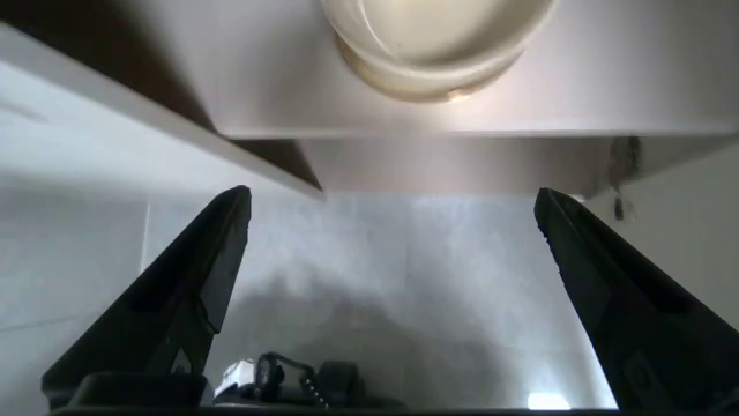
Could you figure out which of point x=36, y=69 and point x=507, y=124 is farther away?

Point x=507, y=124.

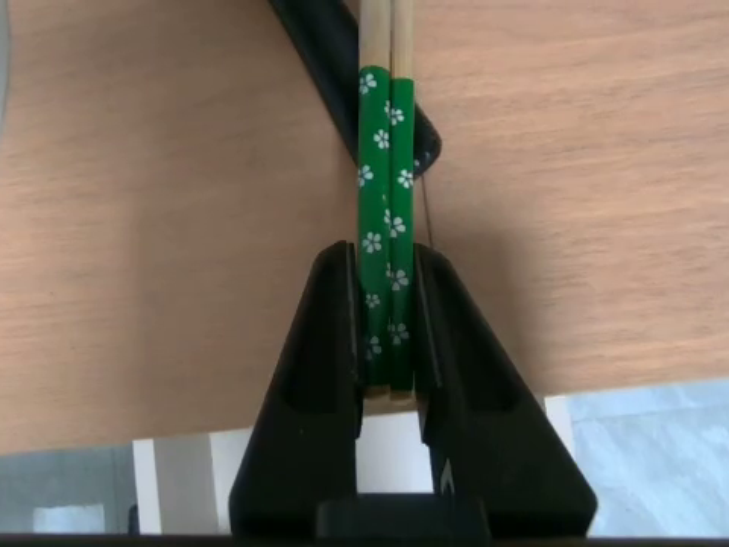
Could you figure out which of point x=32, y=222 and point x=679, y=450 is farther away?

Point x=679, y=450.

